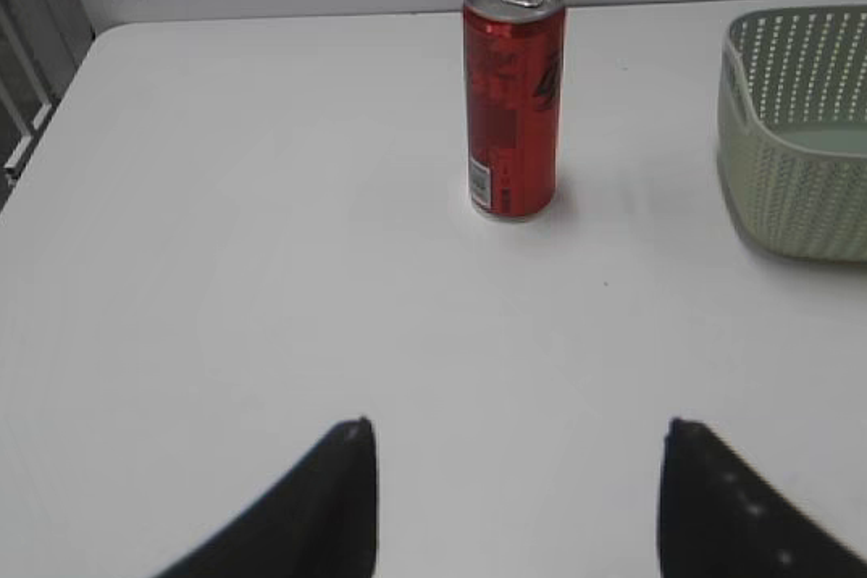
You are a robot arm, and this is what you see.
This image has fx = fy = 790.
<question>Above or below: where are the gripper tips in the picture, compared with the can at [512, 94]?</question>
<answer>Below.</answer>
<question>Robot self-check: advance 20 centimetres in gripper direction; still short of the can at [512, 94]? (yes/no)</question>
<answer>Yes.</answer>
